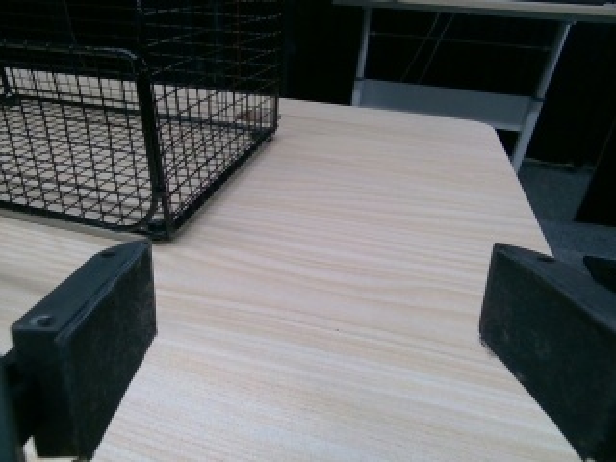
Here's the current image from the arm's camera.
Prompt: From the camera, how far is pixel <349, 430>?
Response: I'd say 0.150 m.

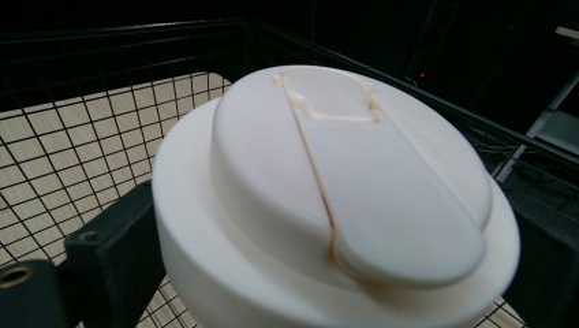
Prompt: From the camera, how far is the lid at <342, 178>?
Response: I'd say 0.058 m.

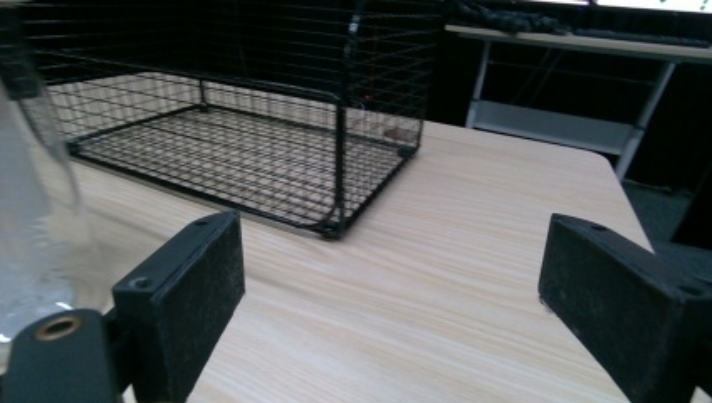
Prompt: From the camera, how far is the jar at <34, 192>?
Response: I'd say 0.147 m.

